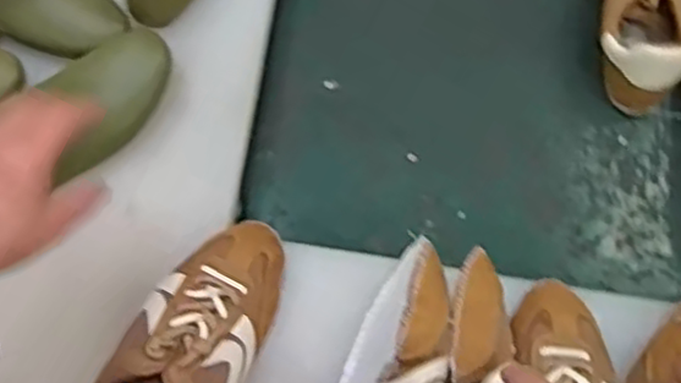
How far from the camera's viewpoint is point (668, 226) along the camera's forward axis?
704mm

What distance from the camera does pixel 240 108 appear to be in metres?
0.673

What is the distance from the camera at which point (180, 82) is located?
2.146ft

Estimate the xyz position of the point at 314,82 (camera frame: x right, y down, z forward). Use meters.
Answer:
(-0.025, -0.101, 0.724)

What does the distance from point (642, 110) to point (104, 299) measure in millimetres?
515

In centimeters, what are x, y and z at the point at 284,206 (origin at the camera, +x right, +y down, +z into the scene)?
(-5.1, 1.4, 68.4)

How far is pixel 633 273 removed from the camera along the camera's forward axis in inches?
26.77

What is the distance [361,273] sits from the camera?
0.610 m

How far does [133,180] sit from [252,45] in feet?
0.541

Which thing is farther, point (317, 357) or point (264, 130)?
point (264, 130)

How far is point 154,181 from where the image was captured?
64.0 cm

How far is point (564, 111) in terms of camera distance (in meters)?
0.734

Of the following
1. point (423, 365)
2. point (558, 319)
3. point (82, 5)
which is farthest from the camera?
point (82, 5)

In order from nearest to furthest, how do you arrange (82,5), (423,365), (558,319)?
(423,365)
(558,319)
(82,5)

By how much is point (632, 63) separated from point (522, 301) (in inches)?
9.73

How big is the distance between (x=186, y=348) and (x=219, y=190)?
0.568 ft

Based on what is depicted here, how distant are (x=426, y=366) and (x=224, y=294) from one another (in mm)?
156

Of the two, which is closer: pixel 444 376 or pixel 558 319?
pixel 444 376

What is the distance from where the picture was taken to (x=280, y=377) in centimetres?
59.2

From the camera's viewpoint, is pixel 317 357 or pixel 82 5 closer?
pixel 317 357

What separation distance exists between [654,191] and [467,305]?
11.12 inches

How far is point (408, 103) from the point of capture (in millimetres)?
730

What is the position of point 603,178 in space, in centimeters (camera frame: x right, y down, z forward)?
(23.8, -1.1, 71.4)
